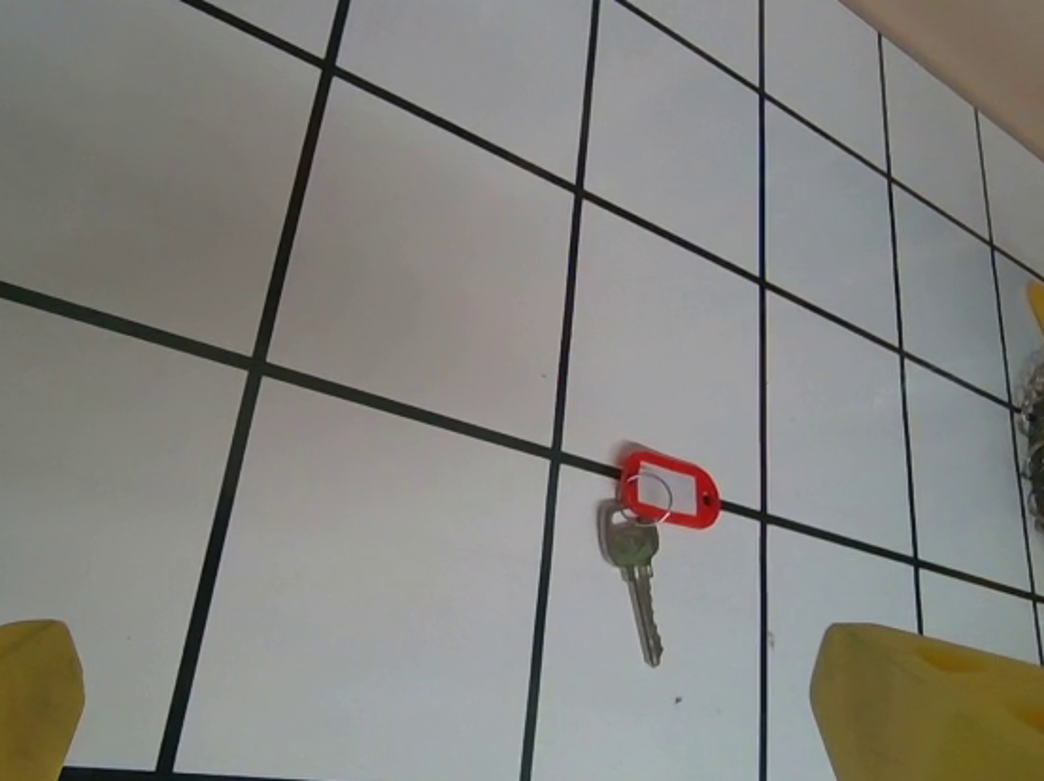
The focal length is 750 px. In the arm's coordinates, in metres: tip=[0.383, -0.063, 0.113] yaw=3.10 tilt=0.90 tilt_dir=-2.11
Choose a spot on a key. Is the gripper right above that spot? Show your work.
Key: pixel (639, 572)
Where the gripper would land: (224, 634)
Offset right in the image ~ 0.134 m
Offset up in the image ~ 0.019 m
Image right, in the arm's axes = (cos(yaw), sin(yaw)) = (cos(3.10), sin(3.10)) = (-0.999, 0.042)
Image up, in the arm's axes = (-sin(yaw), cos(yaw)) = (-0.042, -0.999)
Move = offset right * image right + offset up * image up = 0.134 * (-0.999, 0.042) + 0.019 * (-0.042, -0.999) = (-0.135, -0.013) m
Goal = tip + move = (0.383, -0.063) + (-0.135, -0.013) = (0.248, -0.076) m
Length of the move = sqrt((-0.135)**2 + (-0.013)**2) = 0.136 m
Lined up (within 0.02 m)? 0.136 >= 0.02, so no
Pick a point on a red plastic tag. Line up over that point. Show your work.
Red plastic tag: pixel (671, 487)
Where the gripper would land: (224, 634)
Offset right in the image ~ 0.150 m
Offset up in the image ~ 0.048 m
Image right, in the arm's axes = (cos(yaw), sin(yaw)) = (cos(3.10), sin(3.10)) = (-0.999, 0.042)
Image up, in the arm's axes = (-sin(yaw), cos(yaw)) = (-0.042, -0.999)
Move = offset right * image right + offset up * image up = 0.150 * (-0.999, 0.042) + 0.048 * (-0.042, -0.999) = (-0.152, -0.042) m
Goal = tip + move = (0.383, -0.063) + (-0.152, -0.042) = (0.231, -0.105) m
Length of the move = sqrt((-0.152)**2 + (-0.042)**2) = 0.158 m
Lined up already (within 0.02 m)? 0.158 >= 0.02, so no
